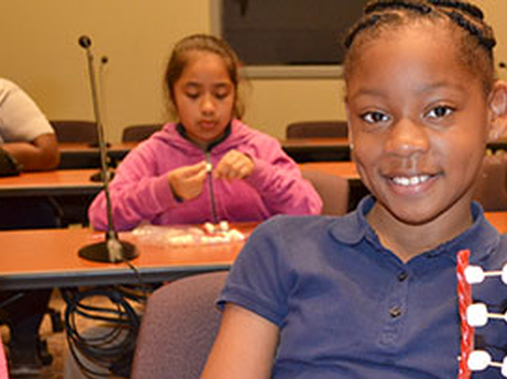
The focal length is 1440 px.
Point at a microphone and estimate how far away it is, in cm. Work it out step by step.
Location: (111, 239)
Edge pixels: (86, 36), (111, 262)
Apparent span = √((111 - 86)² + (262 - 36)²) = 227 px
True span ≈ 39.0 cm
Distance from the camera = focal length × true span / apparent span = 1440 × 39.0 / 227 = 247.4 cm
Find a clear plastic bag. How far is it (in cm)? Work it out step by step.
Location: (188, 234)
Edge pixels: (133, 234), (246, 236)
Apparent span = √((246 - 133)² + (236 - 234)²) = 113 px
True span ≈ 20.7 cm
Distance from the camera = focal length × true span / apparent span = 1440 × 20.7 / 113 = 263.8 cm
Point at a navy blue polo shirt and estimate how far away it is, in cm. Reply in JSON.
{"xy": [369, 348], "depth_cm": 163.9}
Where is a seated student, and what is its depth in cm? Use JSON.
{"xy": [180, 202], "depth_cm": 283.6}
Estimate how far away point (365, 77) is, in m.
1.629
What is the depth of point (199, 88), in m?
2.975
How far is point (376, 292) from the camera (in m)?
1.677
